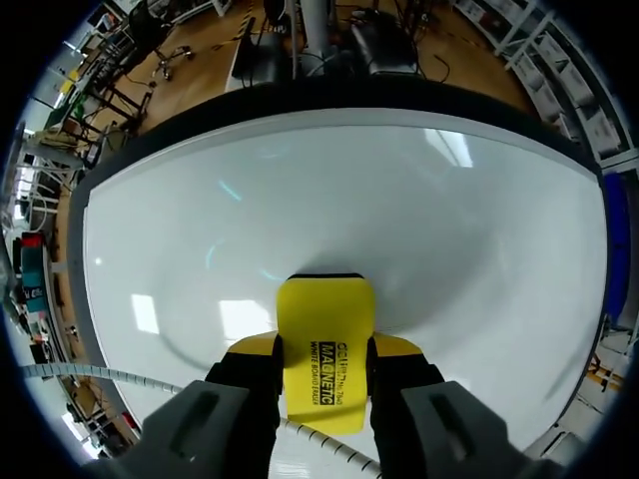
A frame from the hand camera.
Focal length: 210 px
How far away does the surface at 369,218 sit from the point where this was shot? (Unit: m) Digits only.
0.126
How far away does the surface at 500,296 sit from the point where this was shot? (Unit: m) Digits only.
0.118
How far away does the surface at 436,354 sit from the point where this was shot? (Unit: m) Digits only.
0.121
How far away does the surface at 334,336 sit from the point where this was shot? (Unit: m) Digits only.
0.092
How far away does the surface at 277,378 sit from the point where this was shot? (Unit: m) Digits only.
0.073
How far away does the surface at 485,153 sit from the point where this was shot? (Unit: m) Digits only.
0.120
